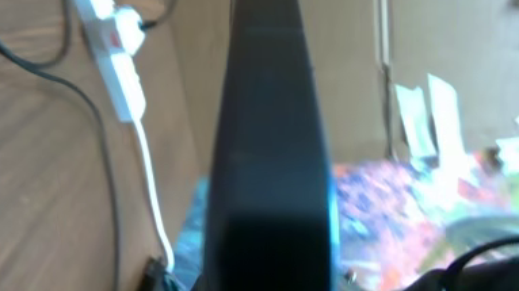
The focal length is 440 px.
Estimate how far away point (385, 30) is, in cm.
88.9
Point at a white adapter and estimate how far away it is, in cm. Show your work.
Position in the image: (113, 23)
Endpoints: (91, 50), (143, 31)
Apparent span = √((143 − 91)² + (50 − 31)²) = 55 px
Actual span ≈ 7.0 cm
Distance = focal length × actual span ÷ apparent span = 440 × 7.0 ÷ 55 = 56.0 cm
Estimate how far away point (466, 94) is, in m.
0.912
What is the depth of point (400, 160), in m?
0.981
